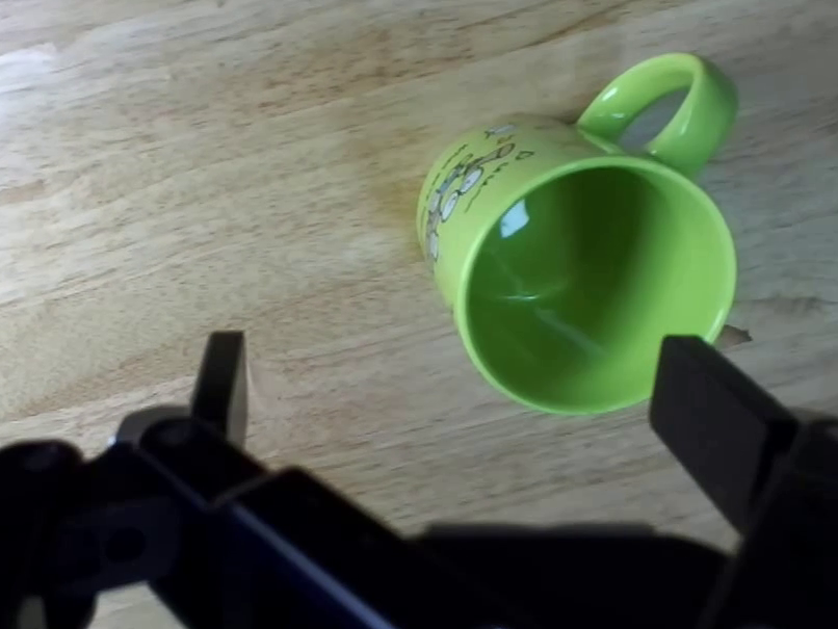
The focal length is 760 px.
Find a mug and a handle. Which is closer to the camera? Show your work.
Mug: pixel (573, 231), depth ≈ 31.7 cm
Handle: pixel (694, 134), depth ≈ 23.3 cm
Comparison: 23.3 < 31.7
Closer: handle
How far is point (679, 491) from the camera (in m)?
0.37
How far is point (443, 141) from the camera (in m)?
0.31
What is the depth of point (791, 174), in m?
0.32
